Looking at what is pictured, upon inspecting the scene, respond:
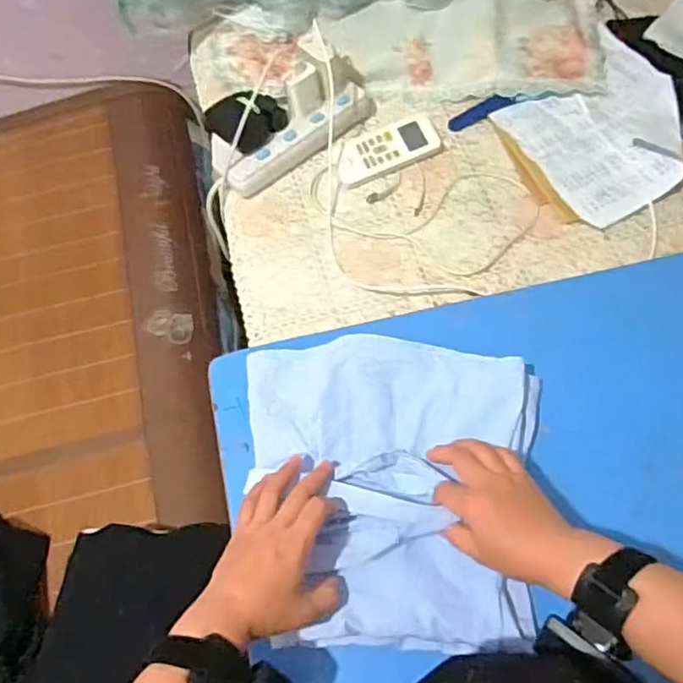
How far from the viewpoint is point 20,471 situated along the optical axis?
0.970 metres

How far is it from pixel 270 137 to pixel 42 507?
2.115 feet

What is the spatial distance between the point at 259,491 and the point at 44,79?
1.056m

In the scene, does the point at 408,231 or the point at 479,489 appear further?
the point at 408,231

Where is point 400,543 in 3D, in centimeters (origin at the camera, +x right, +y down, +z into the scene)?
(5.1, 17.5, 54.2)

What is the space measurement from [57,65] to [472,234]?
87.9 cm

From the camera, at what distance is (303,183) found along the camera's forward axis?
78.4 centimetres

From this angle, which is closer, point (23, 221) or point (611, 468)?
point (611, 468)

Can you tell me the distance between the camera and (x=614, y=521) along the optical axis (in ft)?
1.900

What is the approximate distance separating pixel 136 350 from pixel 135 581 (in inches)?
15.42

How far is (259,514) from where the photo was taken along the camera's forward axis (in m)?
0.506

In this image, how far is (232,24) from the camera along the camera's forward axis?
0.830 metres

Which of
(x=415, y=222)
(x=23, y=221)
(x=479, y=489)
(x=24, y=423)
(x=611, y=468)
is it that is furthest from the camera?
(x=23, y=221)

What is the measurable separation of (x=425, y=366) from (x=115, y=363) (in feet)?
2.086

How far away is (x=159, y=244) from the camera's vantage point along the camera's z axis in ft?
3.797

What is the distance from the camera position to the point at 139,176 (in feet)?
4.006

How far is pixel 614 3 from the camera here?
904 mm

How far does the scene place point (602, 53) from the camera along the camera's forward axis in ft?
2.750

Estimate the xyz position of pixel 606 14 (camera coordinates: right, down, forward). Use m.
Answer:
(0.373, -0.460, 0.900)

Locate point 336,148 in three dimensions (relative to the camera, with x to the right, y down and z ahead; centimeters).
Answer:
(-0.6, -23.7, 77.3)

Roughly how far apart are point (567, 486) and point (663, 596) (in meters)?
0.205

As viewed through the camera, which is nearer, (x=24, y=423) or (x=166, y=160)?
(x=24, y=423)

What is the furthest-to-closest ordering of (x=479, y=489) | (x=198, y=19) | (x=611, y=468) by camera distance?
1. (x=198, y=19)
2. (x=611, y=468)
3. (x=479, y=489)
